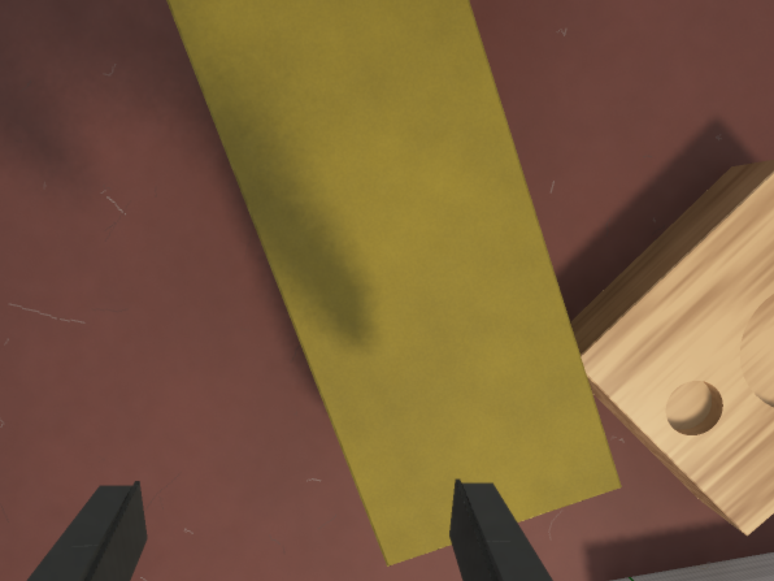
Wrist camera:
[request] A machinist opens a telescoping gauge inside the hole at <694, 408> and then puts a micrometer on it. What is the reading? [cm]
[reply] 2 centimeters.
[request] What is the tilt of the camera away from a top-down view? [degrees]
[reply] 8°.
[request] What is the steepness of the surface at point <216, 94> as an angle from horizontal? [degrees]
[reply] 0°.
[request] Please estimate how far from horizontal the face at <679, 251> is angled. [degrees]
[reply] 89°.
